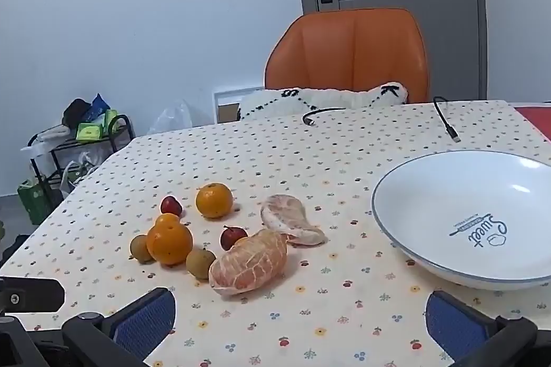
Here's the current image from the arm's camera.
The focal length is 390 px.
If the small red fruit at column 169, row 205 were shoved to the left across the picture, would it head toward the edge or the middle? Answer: the edge
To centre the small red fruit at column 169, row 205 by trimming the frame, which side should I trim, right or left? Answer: right
